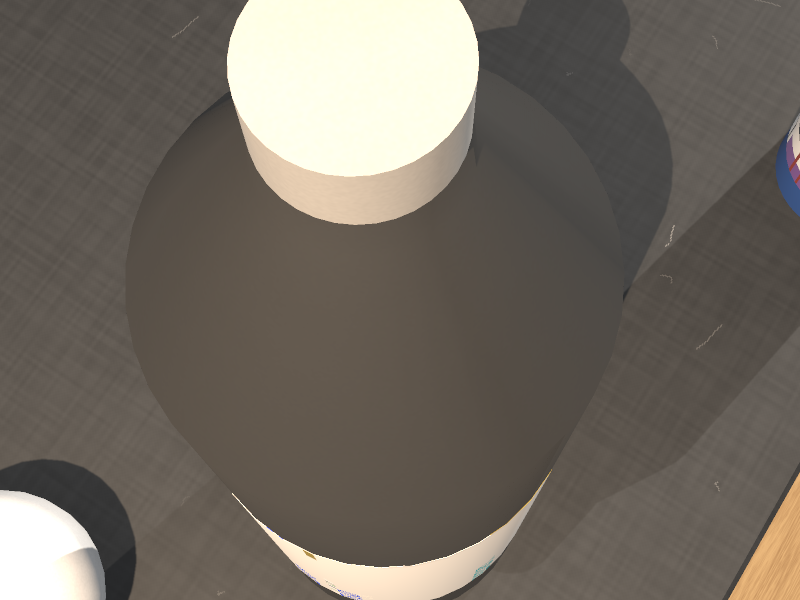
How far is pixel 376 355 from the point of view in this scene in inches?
7.45

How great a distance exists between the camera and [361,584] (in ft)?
1.114

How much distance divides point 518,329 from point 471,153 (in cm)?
3.7

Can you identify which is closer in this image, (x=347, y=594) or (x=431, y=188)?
(x=431, y=188)

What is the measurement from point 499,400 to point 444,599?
0.232 metres

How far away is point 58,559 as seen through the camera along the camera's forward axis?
393mm

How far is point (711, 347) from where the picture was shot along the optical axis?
0.465m

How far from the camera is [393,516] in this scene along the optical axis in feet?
0.712

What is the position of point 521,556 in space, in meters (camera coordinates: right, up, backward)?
(0.041, -0.087, -0.445)

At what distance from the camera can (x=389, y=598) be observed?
0.376 m

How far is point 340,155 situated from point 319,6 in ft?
0.065

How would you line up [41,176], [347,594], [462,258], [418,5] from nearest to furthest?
[418,5] → [462,258] → [347,594] → [41,176]

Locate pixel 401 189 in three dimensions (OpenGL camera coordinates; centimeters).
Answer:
(0.0, 1.3, -15.8)

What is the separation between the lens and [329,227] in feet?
0.552

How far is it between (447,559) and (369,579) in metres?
0.033

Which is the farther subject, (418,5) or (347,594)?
(347,594)

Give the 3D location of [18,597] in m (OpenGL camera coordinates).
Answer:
(-0.111, -0.087, -0.381)

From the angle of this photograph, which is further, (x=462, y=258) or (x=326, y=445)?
(x=326, y=445)

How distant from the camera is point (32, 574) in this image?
15.16 inches

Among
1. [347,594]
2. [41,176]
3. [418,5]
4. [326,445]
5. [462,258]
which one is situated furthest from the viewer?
[41,176]

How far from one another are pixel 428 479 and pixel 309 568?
14.8cm

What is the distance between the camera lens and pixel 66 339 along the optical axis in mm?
469
